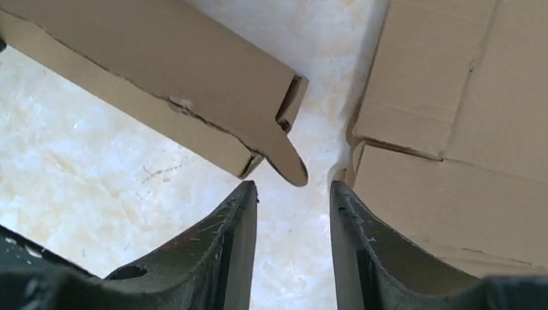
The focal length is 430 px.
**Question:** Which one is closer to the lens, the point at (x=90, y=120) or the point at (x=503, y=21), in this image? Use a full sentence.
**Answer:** Of the two, the point at (x=90, y=120) and the point at (x=503, y=21), the one nearest the camera is the point at (x=503, y=21).

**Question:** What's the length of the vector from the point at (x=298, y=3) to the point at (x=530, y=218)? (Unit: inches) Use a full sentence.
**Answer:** The vector from the point at (x=298, y=3) to the point at (x=530, y=218) has a length of 8.7in.

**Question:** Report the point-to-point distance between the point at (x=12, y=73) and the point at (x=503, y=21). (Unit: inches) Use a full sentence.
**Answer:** The real-world distance between the point at (x=12, y=73) and the point at (x=503, y=21) is approximately 13.4in.

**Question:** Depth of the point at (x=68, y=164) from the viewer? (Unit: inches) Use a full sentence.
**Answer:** Relative to the camera, the point at (x=68, y=164) sits at a depth of 12.6in.

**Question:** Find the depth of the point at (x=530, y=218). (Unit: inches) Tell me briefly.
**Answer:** The camera is separated from the point at (x=530, y=218) by 11.3in.

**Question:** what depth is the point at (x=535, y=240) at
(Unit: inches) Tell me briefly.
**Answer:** The depth at the point at (x=535, y=240) is 11.4in.

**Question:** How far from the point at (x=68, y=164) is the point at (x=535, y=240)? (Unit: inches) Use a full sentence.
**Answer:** distance from the point at (x=535, y=240) to the point at (x=68, y=164) is roughly 13.4in

